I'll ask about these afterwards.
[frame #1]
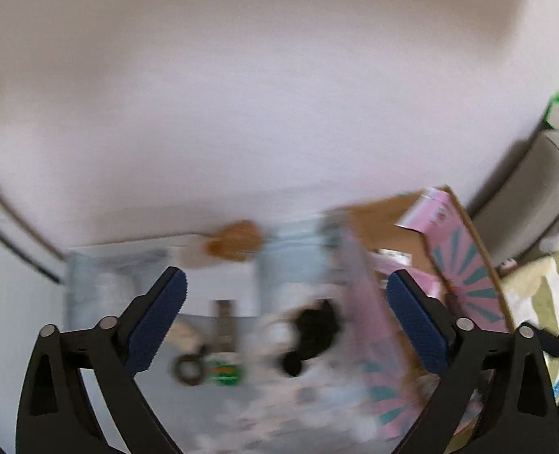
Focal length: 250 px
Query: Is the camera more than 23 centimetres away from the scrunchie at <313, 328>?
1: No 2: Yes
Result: 2
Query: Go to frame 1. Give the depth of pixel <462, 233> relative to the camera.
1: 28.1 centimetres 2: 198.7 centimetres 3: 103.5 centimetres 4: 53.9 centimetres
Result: 1
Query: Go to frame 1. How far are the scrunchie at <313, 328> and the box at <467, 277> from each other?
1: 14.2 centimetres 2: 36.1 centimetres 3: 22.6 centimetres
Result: 3
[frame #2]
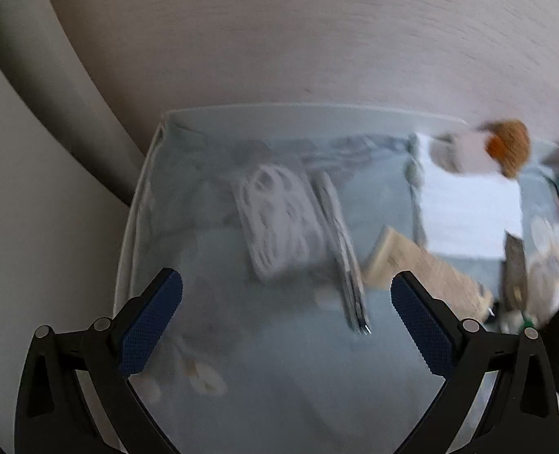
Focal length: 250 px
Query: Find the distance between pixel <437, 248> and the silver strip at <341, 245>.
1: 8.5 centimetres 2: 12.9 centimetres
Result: 1
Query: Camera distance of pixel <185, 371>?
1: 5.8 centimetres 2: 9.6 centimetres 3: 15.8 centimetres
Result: 3
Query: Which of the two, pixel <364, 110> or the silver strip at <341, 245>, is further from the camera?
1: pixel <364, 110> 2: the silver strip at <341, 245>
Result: 2
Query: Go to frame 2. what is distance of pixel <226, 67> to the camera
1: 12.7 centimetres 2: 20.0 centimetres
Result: 1
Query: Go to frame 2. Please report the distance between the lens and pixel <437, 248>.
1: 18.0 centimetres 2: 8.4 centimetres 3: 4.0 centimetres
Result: 1
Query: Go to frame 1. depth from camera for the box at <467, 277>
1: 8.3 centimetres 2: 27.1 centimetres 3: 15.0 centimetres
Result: 2
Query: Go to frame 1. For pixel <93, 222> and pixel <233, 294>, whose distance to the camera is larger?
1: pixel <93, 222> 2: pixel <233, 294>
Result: 2
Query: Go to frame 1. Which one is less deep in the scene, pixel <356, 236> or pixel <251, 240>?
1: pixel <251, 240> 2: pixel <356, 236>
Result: 2
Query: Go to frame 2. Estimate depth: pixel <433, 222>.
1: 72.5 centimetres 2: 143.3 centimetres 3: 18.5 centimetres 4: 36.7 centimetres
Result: 3
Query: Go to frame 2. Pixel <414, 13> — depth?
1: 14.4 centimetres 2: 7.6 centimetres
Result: 2
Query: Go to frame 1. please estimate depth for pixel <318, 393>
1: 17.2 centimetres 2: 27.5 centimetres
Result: 2
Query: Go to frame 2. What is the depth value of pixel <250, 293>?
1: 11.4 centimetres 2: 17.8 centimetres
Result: 2
